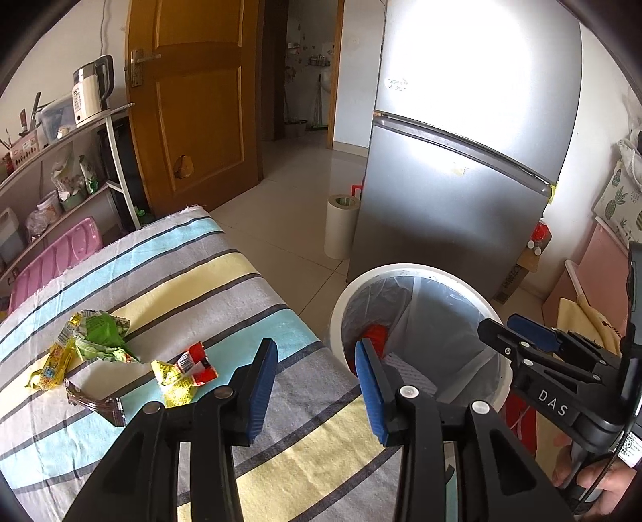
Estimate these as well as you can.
Tell me the distance between the camera and pixel (257, 141). Answer: Roughly 1.333 m
Say the depth of pixel (515, 287). Answer: Roughly 0.830 m
What's the camera-distance offset of pixel (242, 151) beyond pixel (526, 279)? Answer: Roughly 0.315 m
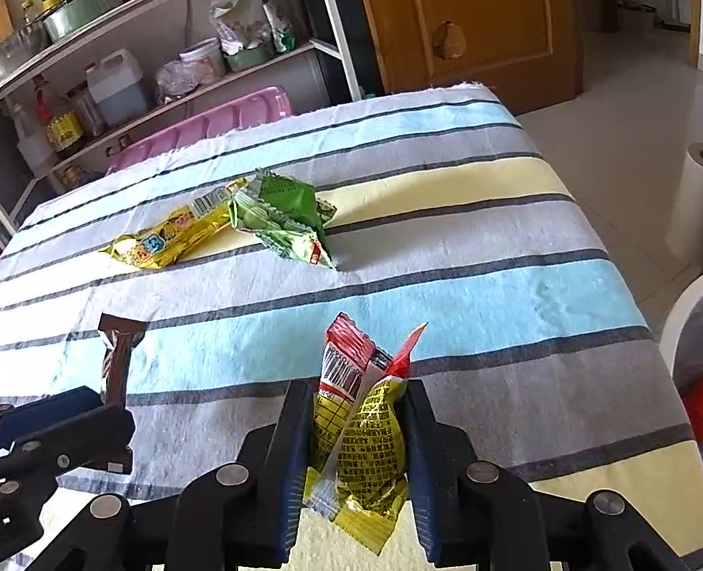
Tell me the distance between the camera and pixel (170, 53). Answer: Roughly 1.110 m
Say the depth of pixel (379, 72). Answer: Roughly 1.106 m
What's the camera-distance offset of pixel (160, 109) beyond pixel (165, 475)? Answer: Roughly 0.912 m
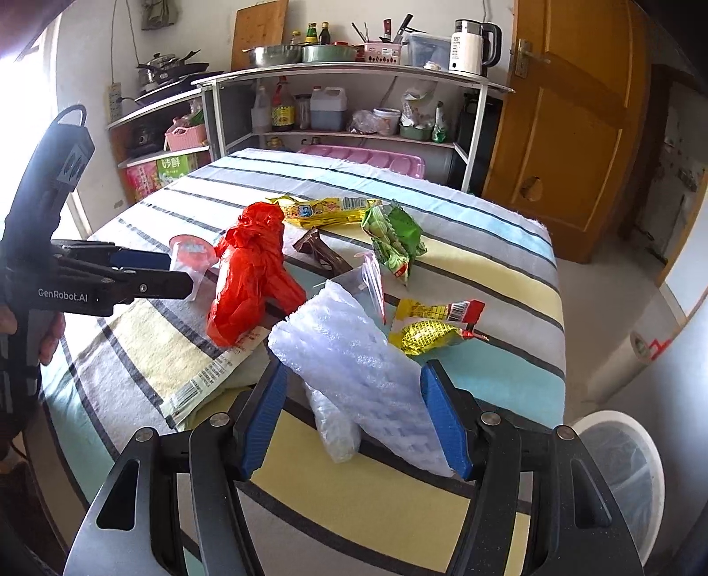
Tell me the distance between the camera and pixel (211, 400). Answer: Roughly 0.137 m
Say the depth of pixel (342, 179). Answer: Roughly 0.359 m
What's the camera-distance offset of pixel (541, 403) beyond pixel (440, 394)? Answer: Roughly 0.049 m
